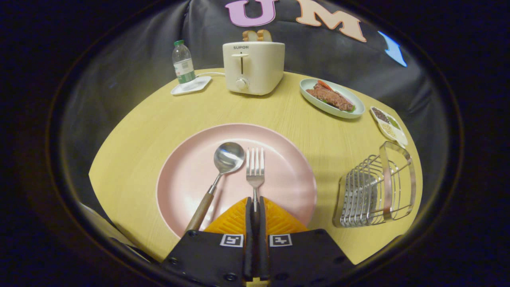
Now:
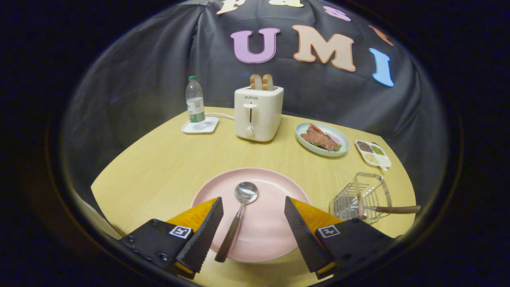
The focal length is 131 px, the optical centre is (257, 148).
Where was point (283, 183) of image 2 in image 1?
[280, 146]
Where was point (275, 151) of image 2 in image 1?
[273, 106]
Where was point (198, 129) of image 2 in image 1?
[188, 90]
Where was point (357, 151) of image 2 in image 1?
[372, 118]
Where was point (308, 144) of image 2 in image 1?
[316, 100]
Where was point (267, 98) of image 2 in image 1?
[261, 47]
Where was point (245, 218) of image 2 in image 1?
[224, 194]
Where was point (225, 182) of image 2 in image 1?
[205, 143]
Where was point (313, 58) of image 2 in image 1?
[318, 23]
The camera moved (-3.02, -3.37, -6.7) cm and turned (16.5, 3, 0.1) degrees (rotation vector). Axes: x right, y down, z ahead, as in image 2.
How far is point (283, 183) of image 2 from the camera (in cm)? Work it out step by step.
Same point in image 1: (280, 146)
Lens distortion: too large to triangulate
Depth by eye ≈ 25.5 cm
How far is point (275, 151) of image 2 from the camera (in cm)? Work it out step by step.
Same point in image 1: (273, 106)
Lens distortion: too large to triangulate
Depth by eye ≈ 37.8 cm
